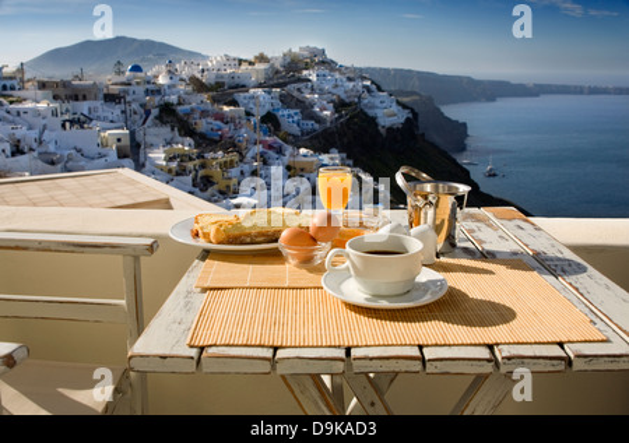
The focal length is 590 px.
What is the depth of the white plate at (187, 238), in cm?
99.6
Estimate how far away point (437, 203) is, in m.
1.03
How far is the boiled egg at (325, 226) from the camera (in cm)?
95.9
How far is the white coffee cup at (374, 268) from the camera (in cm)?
76.8
